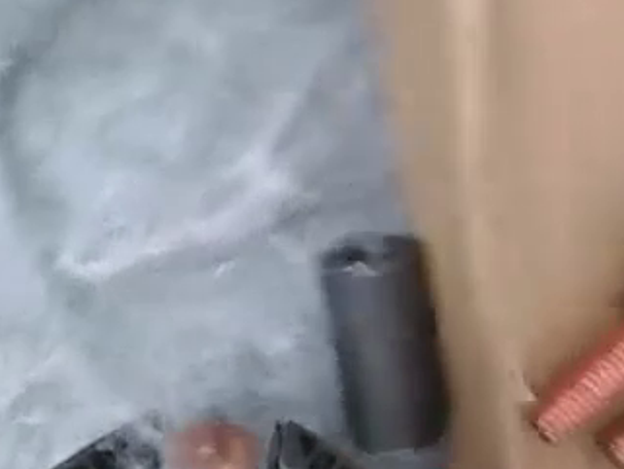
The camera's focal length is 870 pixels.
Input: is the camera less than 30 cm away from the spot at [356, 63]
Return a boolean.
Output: true
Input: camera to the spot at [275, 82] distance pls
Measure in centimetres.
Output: About 15.7 cm.
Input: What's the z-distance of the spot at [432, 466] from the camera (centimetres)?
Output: Somewhere near 17.3 cm.
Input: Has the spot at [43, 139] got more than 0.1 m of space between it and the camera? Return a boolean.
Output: true
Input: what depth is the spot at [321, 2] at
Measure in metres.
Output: The depth is 0.158 m.
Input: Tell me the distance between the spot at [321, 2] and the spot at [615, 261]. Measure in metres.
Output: Close to 0.076 m.
